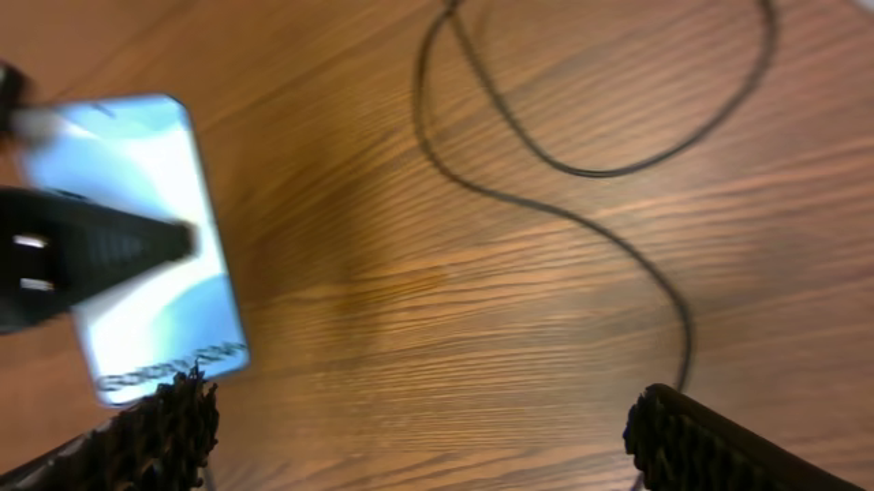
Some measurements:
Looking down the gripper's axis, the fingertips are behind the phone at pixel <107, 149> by 143 mm.
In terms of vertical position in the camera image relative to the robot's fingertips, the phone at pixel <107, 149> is further up.
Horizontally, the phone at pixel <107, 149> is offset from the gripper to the left.
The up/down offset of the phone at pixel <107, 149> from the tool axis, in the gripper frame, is 24 mm up.
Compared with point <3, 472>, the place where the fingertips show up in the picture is higher.
